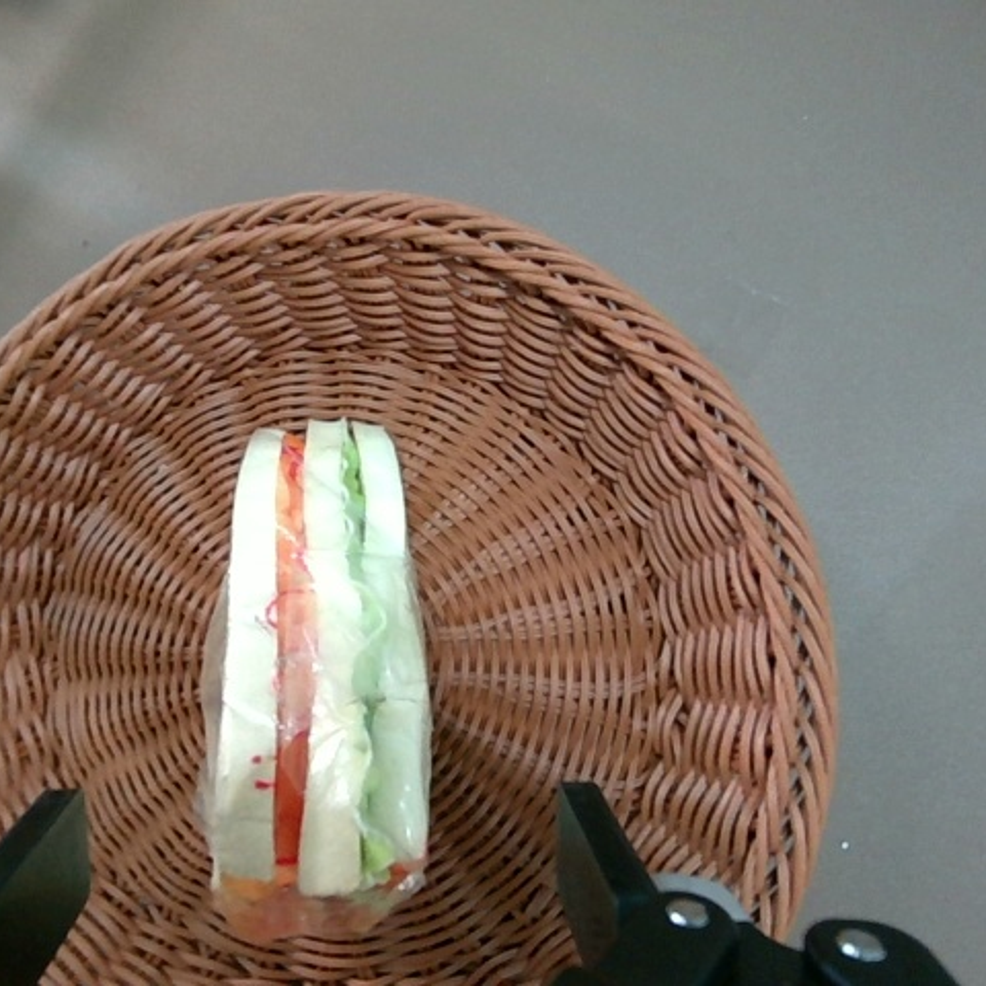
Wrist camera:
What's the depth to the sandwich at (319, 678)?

The camera's distance to the sandwich at (319, 678) comes out to 188 mm.

